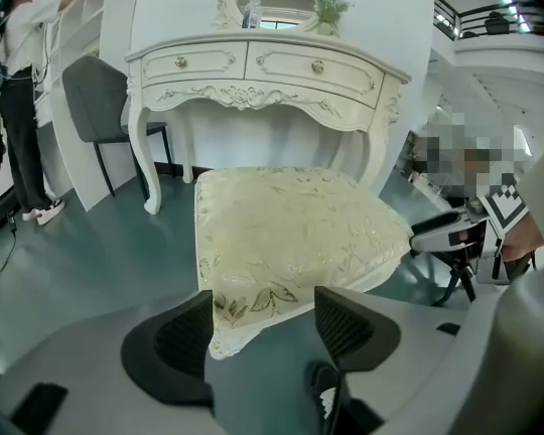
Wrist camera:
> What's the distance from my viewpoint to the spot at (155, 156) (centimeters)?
92 cm
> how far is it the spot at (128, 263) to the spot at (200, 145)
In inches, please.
31 in
